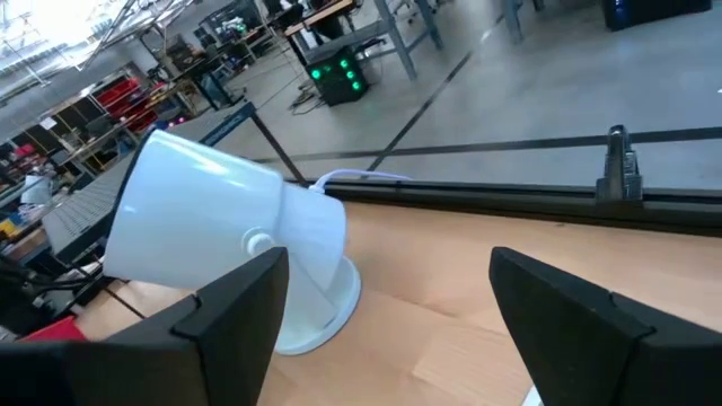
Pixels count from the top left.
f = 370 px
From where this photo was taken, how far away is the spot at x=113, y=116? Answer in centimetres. Close to 397.2 cm.
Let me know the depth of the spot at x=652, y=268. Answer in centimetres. Its depth is about 21.2 cm.
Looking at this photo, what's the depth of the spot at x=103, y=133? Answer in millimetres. 3926 mm from the camera.
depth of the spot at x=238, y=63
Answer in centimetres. It's about 448.0 cm away.
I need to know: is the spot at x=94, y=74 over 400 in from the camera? No
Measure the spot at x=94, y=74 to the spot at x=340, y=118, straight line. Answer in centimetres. Straight line: 278.8 cm.
